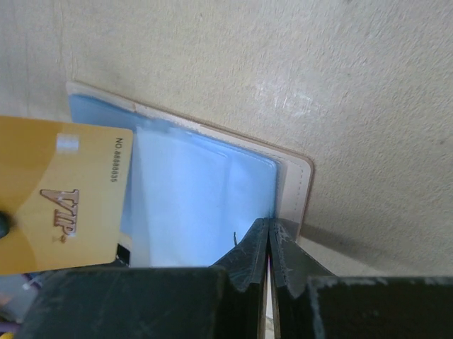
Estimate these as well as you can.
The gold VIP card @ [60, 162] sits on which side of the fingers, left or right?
Left.
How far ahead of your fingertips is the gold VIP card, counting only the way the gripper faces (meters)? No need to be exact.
0.02 metres.
